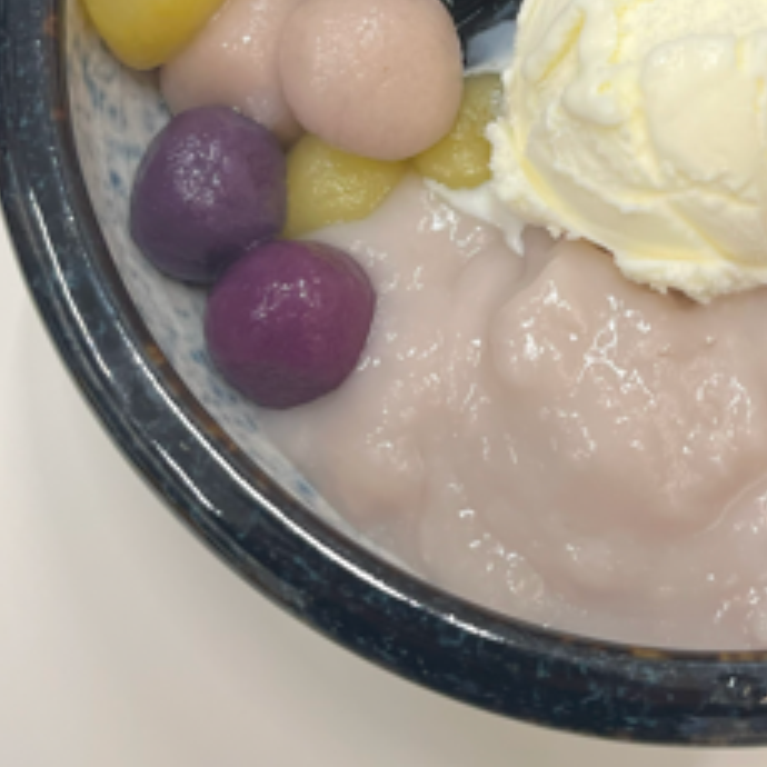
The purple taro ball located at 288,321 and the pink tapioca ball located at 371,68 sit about 1.3 inches from each other.
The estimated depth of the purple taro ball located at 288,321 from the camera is 10.1 inches.
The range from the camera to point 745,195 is 10.5 inches.
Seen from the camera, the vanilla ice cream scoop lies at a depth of 10.4 inches.
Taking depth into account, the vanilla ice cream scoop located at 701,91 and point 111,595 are 4.0 inches apart.
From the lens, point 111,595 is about 10.9 inches away.
